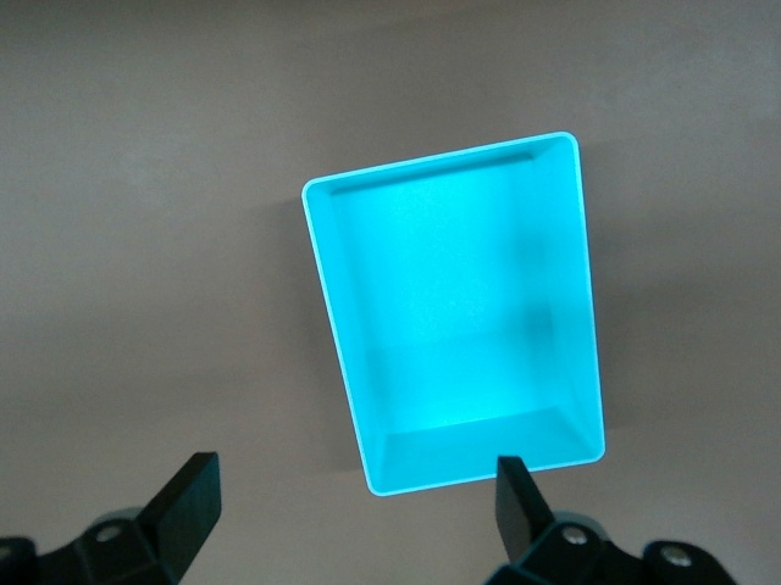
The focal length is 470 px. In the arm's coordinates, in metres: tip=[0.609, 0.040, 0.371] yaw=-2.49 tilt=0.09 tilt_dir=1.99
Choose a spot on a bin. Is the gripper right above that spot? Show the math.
Bin: pixel (336, 317)
Spot straight below the gripper: (385, 290)
Gap right in the image ≈ -0.039 m
Gap up in the image ≈ -0.005 m
Image right, in the arm's axes = (cos(yaw), sin(yaw)) = (cos(-2.49), sin(-2.49)) = (-0.795, -0.606)
Image up, in the arm's axes = (-sin(yaw), cos(yaw)) = (0.606, -0.795)
Move = gap right × image right + gap up × image up = -0.039 × (-0.795, -0.606) + (-0.005) × (0.606, -0.795) = (0.028, 0.028) m
Goal = tip + move = (0.609, 0.040) + (0.028, 0.028) = (0.637, 0.068) m
Distance to move = √(0.028² + 0.028²) = 0.040 m
Lined up (within 0.02 m)? 0.040 ≥ 0.02, so no
